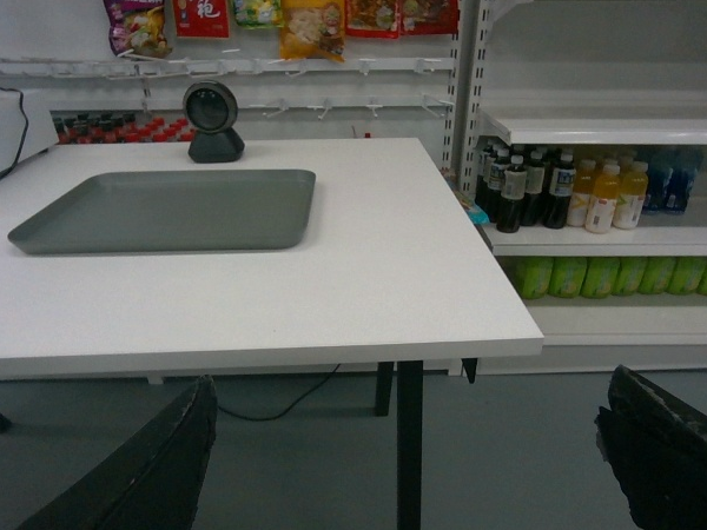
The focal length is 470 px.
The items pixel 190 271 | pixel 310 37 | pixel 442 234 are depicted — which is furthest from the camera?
pixel 310 37

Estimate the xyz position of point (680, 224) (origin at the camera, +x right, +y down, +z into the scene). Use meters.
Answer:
(0.957, -0.119, 1.355)

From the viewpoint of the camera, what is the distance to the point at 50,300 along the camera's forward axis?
0.46m

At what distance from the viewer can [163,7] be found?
49.13 inches

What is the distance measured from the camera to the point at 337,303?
1.492ft

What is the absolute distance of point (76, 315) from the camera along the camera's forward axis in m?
0.44

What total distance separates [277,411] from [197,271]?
89.3cm

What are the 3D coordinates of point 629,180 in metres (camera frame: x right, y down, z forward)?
(0.755, -0.231, 1.273)

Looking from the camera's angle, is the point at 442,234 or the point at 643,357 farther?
the point at 643,357

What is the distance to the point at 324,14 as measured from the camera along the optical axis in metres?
1.25

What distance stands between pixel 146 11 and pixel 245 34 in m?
0.25

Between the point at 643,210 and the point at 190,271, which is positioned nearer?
the point at 190,271

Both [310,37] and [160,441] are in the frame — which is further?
[310,37]

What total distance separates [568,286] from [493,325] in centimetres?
116.5

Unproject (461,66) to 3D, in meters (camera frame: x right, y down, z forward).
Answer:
(0.314, -0.579, 1.380)

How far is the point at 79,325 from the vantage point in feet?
1.39

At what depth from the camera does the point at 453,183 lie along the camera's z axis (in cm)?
138.5

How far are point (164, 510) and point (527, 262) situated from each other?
1.46 m

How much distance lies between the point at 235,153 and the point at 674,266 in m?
1.37

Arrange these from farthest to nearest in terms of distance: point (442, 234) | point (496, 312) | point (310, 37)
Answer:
1. point (310, 37)
2. point (442, 234)
3. point (496, 312)

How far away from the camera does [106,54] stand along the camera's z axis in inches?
52.51

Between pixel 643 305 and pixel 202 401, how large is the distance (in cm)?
164.2

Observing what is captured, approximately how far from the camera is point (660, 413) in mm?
82
